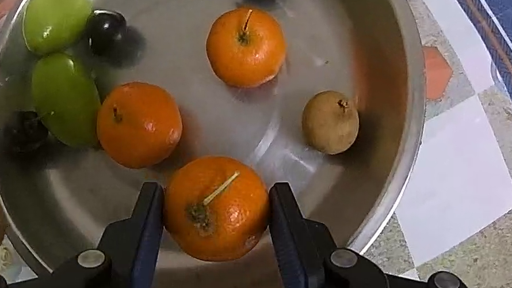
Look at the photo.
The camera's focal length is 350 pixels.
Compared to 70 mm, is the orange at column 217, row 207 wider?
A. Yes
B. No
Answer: B
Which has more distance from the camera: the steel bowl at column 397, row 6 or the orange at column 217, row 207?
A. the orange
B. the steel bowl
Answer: B
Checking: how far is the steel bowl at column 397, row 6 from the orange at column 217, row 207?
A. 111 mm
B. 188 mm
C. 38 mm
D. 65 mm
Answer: A
